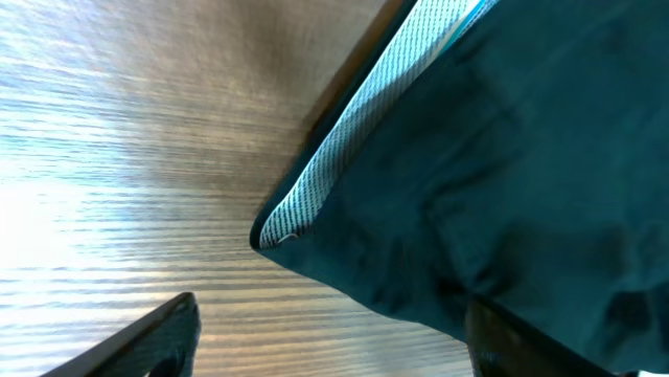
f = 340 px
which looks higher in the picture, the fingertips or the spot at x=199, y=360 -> the fingertips
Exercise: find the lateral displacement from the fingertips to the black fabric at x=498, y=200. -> right: 0.077 meters
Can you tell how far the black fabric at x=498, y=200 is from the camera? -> 0.159 meters
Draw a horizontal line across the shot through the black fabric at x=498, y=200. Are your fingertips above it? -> no
